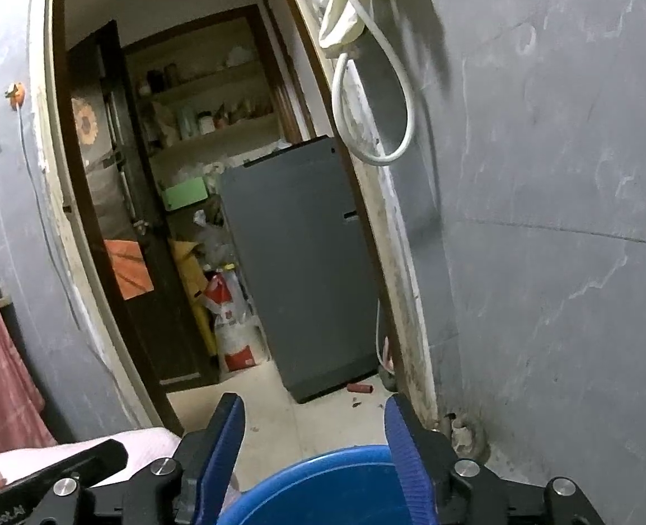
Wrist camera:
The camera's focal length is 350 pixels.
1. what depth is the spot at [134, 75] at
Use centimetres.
Around 171.8 cm.
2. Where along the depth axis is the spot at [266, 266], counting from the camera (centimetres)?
Around 109.2 cm.
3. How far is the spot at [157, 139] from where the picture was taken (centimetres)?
Around 177.4 cm.
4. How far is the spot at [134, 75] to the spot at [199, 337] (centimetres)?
Around 169.2 cm.
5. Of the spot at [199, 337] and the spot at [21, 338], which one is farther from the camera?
The spot at [199, 337].
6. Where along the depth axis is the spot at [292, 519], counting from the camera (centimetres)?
Around 30.2 cm.
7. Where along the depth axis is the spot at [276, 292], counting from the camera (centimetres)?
Around 111.0 cm.
